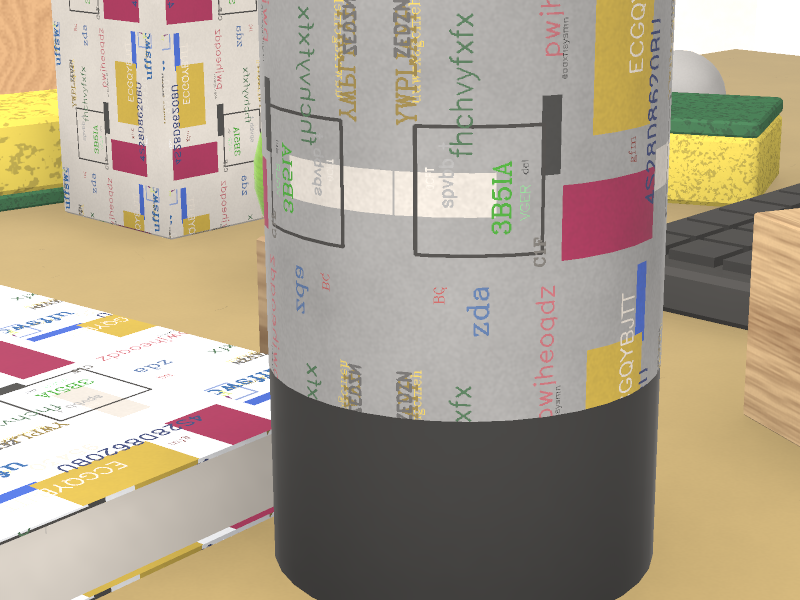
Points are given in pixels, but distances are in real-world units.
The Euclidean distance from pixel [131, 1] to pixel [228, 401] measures 24.9 centimetres.
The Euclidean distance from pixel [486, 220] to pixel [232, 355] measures 12.7 centimetres.
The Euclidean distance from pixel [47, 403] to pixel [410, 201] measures 11.9 centimetres.
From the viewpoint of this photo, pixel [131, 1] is 55.8 centimetres away.
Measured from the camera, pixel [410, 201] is 27.0 centimetres away.
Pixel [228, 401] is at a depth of 35.1 centimetres.
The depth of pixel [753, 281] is 38.5 centimetres.
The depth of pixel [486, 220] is 26.9 centimetres.
